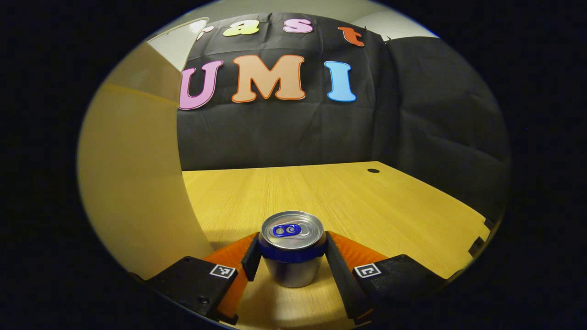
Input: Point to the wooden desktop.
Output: (367, 202)
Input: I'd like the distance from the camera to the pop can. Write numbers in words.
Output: Ten centimetres.
